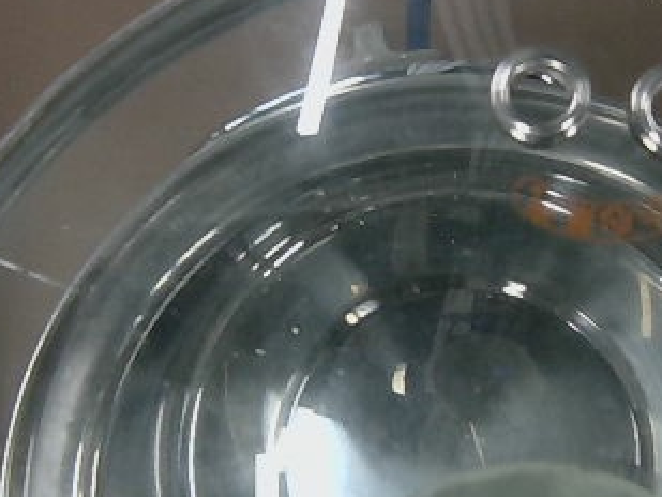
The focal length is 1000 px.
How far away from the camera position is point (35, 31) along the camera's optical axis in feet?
1.333

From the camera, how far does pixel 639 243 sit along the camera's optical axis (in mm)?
243

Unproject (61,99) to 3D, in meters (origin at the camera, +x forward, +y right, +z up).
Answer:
(0.191, -0.048, 0.027)

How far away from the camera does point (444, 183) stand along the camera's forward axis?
0.243 m

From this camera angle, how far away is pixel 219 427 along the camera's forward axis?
263 millimetres

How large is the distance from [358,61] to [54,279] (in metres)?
0.077

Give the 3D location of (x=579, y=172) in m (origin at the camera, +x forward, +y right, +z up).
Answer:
(0.233, 0.059, 0.018)

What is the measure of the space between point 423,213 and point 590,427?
8.2cm

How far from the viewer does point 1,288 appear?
20.0cm

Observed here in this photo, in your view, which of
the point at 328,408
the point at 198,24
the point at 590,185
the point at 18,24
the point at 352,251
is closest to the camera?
the point at 198,24

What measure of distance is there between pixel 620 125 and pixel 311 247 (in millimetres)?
81

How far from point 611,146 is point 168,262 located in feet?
0.341

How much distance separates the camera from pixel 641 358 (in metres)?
0.265

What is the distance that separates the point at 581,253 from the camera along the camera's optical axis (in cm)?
25.3

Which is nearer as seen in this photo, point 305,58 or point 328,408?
point 305,58

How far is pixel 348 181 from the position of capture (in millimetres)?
241

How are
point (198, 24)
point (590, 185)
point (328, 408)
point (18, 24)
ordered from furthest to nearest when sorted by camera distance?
point (18, 24), point (328, 408), point (590, 185), point (198, 24)

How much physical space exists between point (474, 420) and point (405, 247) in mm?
57

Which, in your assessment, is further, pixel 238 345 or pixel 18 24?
pixel 18 24

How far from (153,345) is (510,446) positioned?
105 mm

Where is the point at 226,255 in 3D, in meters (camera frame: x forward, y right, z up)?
(0.243, -0.025, -0.002)

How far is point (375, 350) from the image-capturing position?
276mm
